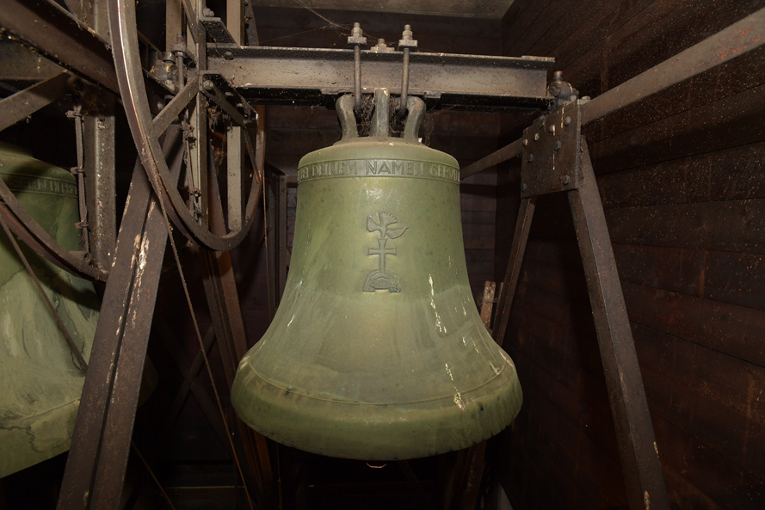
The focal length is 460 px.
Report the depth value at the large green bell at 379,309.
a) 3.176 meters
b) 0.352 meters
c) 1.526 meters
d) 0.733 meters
c) 1.526 meters
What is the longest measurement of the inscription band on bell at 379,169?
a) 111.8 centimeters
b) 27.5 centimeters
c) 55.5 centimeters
c) 55.5 centimeters
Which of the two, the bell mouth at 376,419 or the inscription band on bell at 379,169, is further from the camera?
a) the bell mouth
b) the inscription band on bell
b) the inscription band on bell
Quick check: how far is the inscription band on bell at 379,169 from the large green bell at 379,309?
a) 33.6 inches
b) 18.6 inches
b) 18.6 inches
